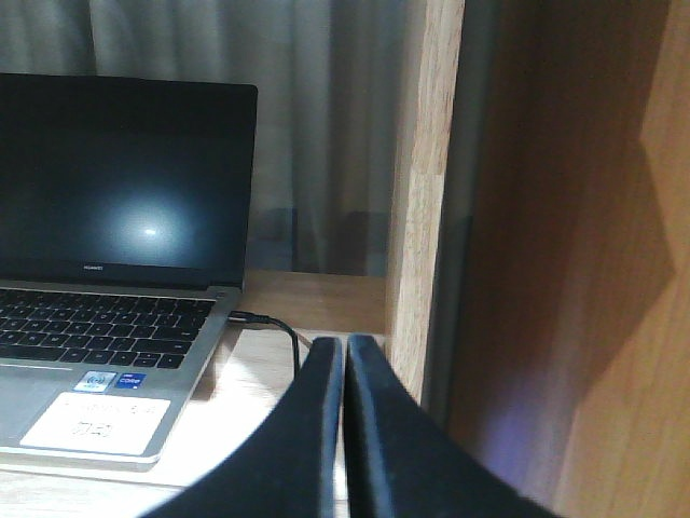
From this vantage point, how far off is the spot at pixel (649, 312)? 35.6 centimeters
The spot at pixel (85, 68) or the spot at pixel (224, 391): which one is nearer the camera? The spot at pixel (224, 391)
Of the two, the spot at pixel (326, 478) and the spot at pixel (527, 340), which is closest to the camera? The spot at pixel (326, 478)
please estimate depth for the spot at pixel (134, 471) 33.9 centimeters
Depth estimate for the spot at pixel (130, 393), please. 38.4 centimeters
